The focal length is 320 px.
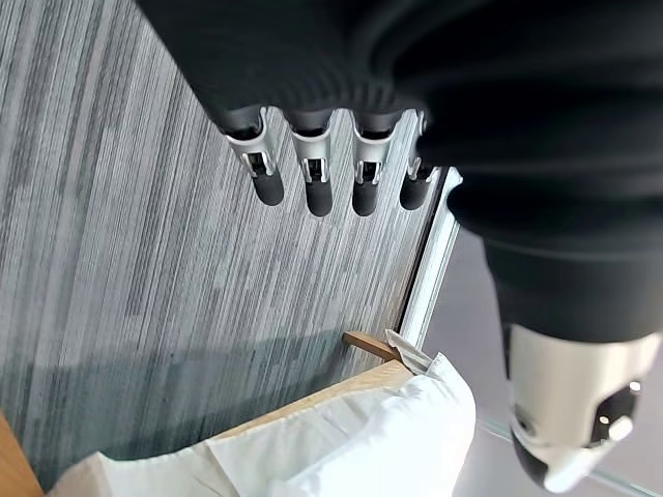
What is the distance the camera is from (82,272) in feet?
1.665

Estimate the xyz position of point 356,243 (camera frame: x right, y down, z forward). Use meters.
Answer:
(0.060, -0.087, 1.208)

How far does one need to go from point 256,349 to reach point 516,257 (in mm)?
917

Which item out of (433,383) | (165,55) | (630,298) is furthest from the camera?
(433,383)

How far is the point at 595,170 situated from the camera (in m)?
0.048

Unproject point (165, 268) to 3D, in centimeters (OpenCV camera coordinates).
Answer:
(-33.7, 0.4, 61.8)

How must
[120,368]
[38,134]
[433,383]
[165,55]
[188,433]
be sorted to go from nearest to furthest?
[38,134], [165,55], [120,368], [188,433], [433,383]

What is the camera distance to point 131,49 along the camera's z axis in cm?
47.6

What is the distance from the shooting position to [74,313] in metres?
0.512

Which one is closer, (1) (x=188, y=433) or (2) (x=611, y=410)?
(2) (x=611, y=410)

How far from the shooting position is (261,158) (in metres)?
0.139

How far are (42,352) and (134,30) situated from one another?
19.81 inches

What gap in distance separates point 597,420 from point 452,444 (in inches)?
31.30

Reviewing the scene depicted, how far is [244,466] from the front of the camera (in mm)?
453

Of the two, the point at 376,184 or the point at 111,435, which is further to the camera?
the point at 111,435

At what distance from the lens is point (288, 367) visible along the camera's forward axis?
105.2cm

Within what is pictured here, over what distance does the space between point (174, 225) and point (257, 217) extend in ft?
0.669

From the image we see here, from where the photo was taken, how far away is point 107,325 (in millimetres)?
559

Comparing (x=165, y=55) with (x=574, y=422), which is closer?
(x=574, y=422)

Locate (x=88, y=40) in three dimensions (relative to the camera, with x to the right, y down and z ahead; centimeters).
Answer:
(-34.3, -30.7, 43.3)

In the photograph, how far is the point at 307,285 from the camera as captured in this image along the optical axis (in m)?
1.020

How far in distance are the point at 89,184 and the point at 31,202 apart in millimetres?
74

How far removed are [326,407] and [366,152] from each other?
648 millimetres
